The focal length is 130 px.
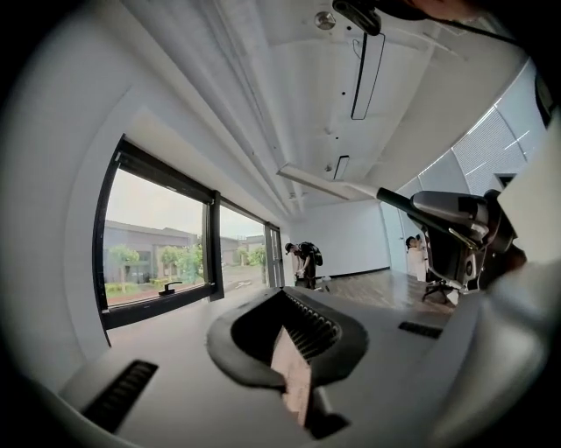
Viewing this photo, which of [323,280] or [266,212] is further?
[323,280]

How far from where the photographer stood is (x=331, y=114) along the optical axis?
1675 millimetres

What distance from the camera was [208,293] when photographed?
92.3 centimetres

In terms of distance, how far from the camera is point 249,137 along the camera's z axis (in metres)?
0.834

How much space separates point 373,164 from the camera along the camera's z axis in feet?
10.343

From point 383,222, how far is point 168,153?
5391 millimetres

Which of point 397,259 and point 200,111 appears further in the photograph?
point 397,259

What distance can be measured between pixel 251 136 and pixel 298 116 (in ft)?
4.788

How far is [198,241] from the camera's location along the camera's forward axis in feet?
3.438

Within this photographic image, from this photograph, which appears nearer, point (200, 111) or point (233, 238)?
point (200, 111)

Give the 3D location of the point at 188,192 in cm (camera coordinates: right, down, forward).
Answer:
(-69.9, -23.5, 86.0)

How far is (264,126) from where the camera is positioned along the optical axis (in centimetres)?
79.5

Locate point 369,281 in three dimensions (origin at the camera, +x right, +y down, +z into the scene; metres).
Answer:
(2.500, 1.653, 3.164)

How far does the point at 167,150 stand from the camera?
0.581m

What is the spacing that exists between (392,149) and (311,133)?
2180mm

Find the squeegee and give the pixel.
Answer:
[348, 186]

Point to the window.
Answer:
(158, 255)

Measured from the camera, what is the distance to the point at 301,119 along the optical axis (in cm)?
177.9

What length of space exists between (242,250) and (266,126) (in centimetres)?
151.5
